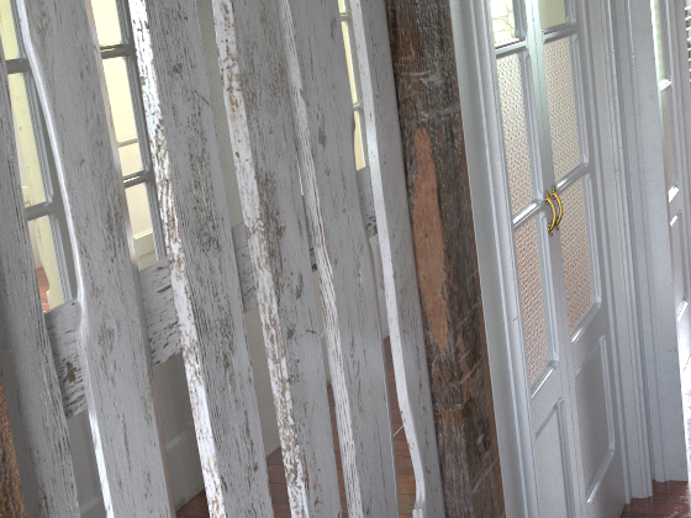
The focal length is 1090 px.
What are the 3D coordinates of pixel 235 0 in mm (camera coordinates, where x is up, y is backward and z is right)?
(347, -1454, -148)

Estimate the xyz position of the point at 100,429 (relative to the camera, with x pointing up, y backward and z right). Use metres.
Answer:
(-0.18, -1.20, -0.27)

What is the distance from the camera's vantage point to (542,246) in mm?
2797

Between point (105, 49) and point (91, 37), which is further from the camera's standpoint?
point (105, 49)

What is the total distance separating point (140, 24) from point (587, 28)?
2173 millimetres

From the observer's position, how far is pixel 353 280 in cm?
177

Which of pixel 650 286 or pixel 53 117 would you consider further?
pixel 650 286

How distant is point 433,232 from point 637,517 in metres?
1.82

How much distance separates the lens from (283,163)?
157 cm

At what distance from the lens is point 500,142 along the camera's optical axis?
88.5 inches

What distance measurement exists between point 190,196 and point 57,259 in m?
2.15

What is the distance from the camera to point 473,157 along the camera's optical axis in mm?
2162

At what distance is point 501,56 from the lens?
2.51 meters

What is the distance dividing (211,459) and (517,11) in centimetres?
163

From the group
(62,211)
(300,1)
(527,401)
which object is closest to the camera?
(300,1)

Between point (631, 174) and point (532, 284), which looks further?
point (631, 174)

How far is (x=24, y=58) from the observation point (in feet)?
10.7

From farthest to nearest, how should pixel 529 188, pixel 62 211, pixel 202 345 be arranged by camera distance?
pixel 62 211, pixel 529 188, pixel 202 345

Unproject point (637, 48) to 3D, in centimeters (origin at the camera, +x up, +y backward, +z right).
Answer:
(65, -332, 90)

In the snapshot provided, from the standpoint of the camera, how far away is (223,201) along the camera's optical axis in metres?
1.43

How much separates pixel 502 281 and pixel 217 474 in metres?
1.03

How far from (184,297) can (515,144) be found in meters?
1.43

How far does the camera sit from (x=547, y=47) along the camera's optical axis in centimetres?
289
